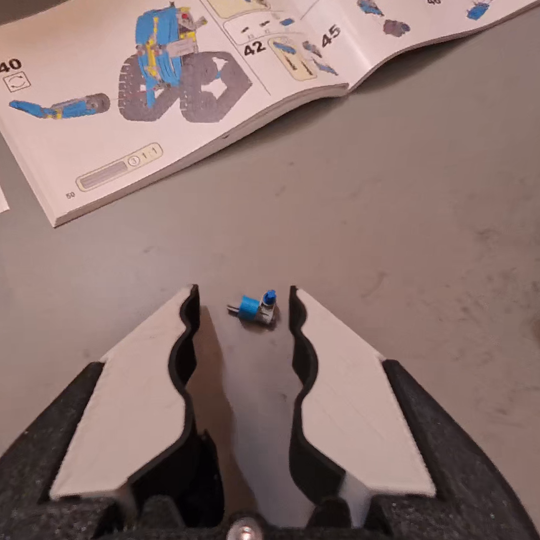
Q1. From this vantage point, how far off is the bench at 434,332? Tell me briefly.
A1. From the lens, the bench at 434,332 is about 17.4cm away.

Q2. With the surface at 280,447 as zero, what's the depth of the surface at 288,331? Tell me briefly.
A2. The front-to-back separation from the surface at 280,447 back to the surface at 288,331 is 2.2cm.

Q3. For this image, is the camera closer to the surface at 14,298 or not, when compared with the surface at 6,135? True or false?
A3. True.

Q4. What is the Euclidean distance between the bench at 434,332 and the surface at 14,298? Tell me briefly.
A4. Straight-line distance, the bench at 434,332 to the surface at 14,298: 20.5cm.

